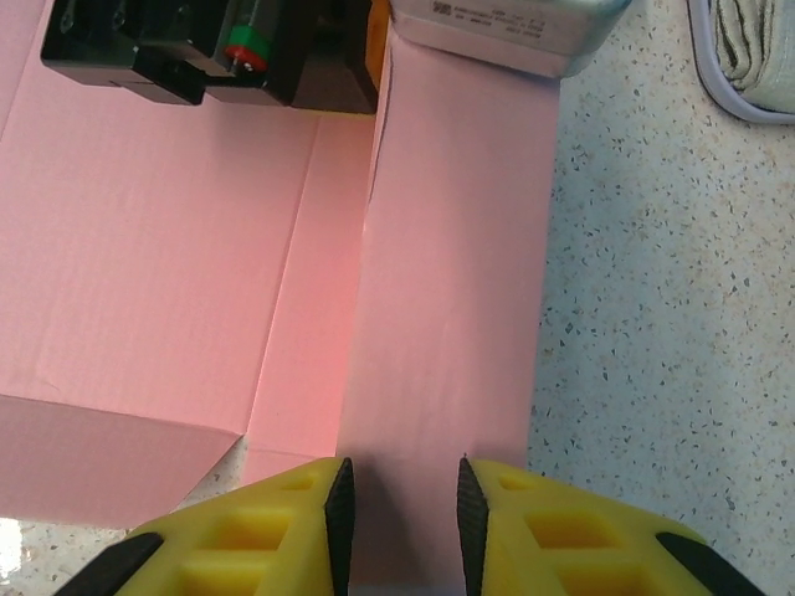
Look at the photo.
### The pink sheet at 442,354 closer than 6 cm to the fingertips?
yes

